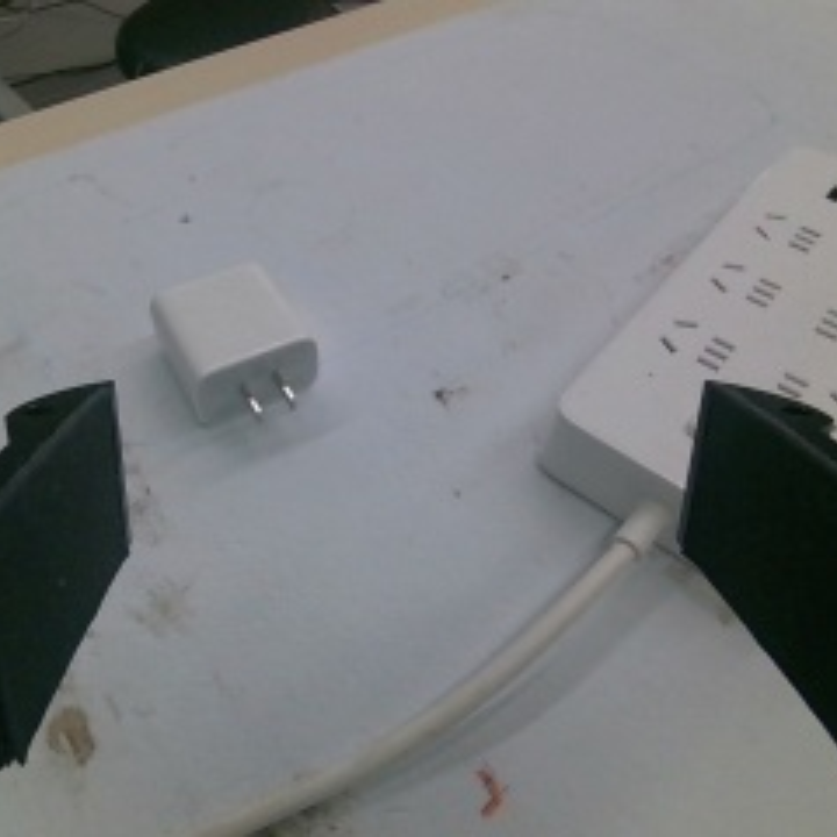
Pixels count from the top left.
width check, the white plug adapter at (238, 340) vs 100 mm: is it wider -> no
